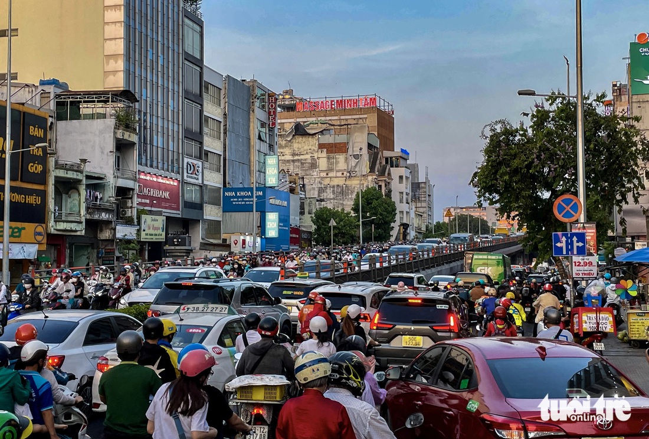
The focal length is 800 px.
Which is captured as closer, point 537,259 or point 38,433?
point 38,433

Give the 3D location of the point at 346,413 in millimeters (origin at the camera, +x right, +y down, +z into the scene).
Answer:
(124, 1119, 4621)

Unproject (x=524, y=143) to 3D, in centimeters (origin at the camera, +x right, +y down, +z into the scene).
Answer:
(658, -249, 2636)

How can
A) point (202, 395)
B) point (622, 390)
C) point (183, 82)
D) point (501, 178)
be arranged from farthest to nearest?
point (183, 82), point (501, 178), point (622, 390), point (202, 395)

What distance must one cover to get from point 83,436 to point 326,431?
11.7 feet

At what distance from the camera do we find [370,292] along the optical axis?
57.0 ft

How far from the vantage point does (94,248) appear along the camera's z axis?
51.2 meters

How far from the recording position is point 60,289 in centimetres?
2145

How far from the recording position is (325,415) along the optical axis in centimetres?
458

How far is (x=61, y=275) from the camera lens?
2234cm

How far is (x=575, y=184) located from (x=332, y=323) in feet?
53.6

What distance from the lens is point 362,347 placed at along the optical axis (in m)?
8.27

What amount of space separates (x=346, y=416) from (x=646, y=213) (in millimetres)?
29884

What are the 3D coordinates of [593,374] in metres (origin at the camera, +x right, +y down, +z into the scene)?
(2.15, 1.24, 6.41)

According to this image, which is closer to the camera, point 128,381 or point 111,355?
point 128,381

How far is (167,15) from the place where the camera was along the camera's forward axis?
66438 millimetres

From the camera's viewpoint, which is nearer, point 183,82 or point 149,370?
point 149,370

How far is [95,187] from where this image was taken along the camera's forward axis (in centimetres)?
5159

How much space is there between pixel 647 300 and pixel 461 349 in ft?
68.7

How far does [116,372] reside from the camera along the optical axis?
5.79 metres

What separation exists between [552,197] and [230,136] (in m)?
55.7

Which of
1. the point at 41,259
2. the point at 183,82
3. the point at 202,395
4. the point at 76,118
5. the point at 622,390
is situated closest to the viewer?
the point at 202,395

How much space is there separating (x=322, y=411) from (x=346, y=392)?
1.60 feet
